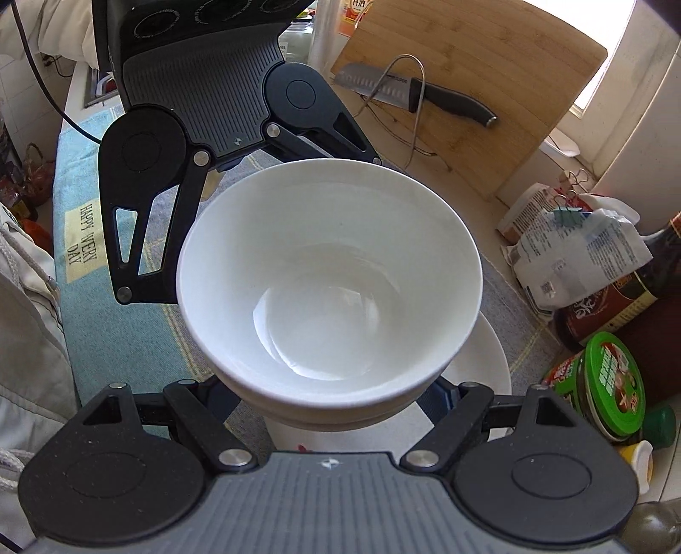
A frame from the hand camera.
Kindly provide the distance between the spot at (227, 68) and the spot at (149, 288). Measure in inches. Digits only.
4.4
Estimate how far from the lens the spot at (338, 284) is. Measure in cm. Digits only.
14.2
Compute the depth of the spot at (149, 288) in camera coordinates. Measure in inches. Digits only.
5.0
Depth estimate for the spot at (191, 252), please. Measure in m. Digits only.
0.101
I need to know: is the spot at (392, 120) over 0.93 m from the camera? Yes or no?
no
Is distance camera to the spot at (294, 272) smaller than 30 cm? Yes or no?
yes
